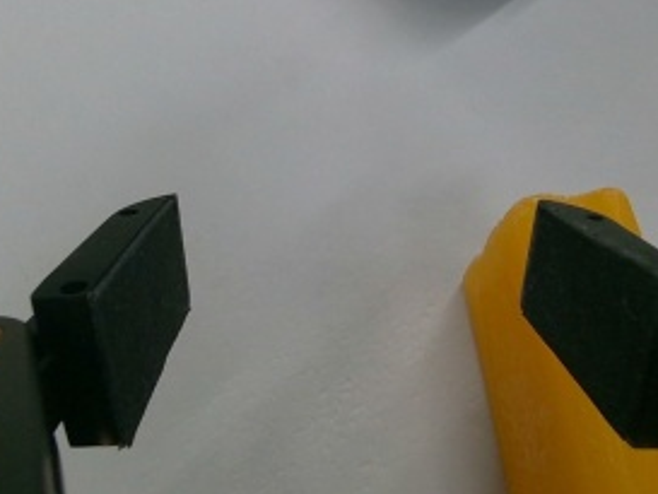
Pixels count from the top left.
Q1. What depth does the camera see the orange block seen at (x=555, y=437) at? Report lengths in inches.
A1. 5.0 in

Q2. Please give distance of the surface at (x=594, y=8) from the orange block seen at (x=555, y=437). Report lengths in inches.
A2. 8.5 in

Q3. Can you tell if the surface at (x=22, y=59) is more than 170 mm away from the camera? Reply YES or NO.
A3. YES

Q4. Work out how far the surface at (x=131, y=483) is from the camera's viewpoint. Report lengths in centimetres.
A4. 16.2 cm

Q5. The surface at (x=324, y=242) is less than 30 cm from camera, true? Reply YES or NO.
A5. YES

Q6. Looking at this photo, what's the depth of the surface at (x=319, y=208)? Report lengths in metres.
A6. 0.204 m

